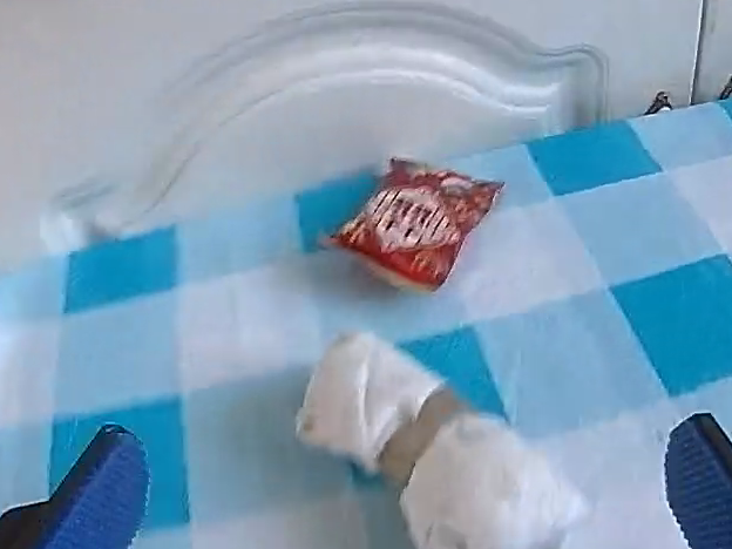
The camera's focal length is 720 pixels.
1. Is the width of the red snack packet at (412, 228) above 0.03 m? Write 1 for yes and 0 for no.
1
